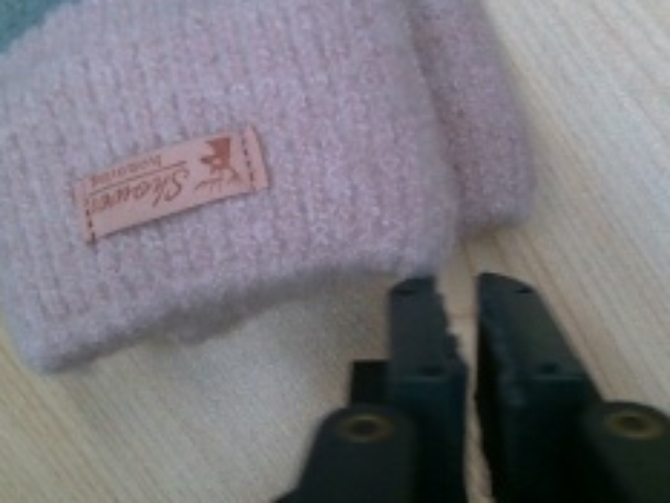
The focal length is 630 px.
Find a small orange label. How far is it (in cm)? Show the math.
Position in the image: (205, 171)
Edge pixels: (78, 209), (260, 154)
Size in pixels = sqrt((260 - 78)^2 + (209 - 154)^2) = 190 px
Actual size ≈ 3.1 cm
Depth = focal length * actual size / size in pixels = 630 * 3.1 / 190 = 10.3 cm
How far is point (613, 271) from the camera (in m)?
0.133
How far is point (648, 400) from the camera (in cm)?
13.4
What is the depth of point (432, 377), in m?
0.073
